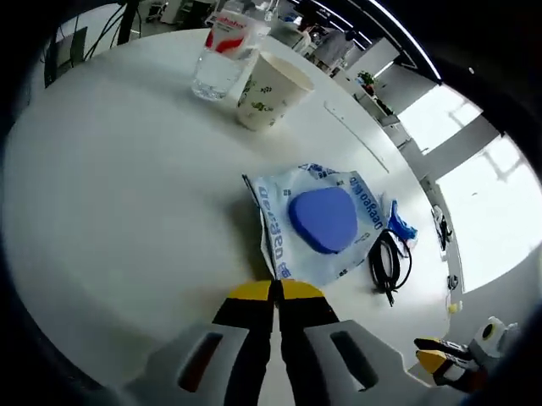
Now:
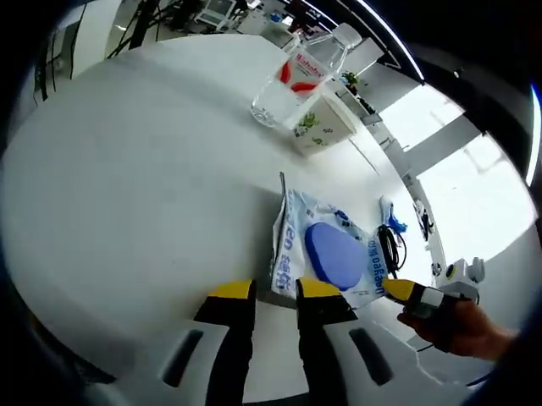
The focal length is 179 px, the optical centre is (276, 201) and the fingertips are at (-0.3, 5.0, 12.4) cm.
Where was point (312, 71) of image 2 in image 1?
[233, 25]
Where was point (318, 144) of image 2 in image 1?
[261, 110]
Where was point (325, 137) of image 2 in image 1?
[266, 99]
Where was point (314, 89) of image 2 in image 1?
[241, 45]
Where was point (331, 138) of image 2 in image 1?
[274, 99]
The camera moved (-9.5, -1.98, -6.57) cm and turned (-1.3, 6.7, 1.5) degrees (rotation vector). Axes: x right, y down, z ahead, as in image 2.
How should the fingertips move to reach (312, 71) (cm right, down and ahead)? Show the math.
Same point in image 1: (233, 25)
Lens distortion: too large to triangulate
Estimated depth ≈ 15.6 cm
Right of the camera ≈ 4.1 cm
Down from the camera ≈ -14.4 cm
Offset = (right, down, depth) - fingertips = (4.1, -14.4, 15.6) - (-0.3, 5.0, 12.4) = (4.4, -19.4, 3.2) cm
Would closing now pinch that exact spot? no
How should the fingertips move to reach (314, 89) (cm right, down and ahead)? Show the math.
Same point in image 1: (241, 45)
Lens distortion: too large to triangulate
Estimated depth ≈ 17.7 cm
Right of the camera ≈ 4.5 cm
Down from the camera ≈ -13.2 cm
Offset = (right, down, depth) - fingertips = (4.5, -13.2, 17.7) - (-0.3, 5.0, 12.4) = (4.8, -18.2, 5.3) cm
Would closing now pinch that exact spot? no
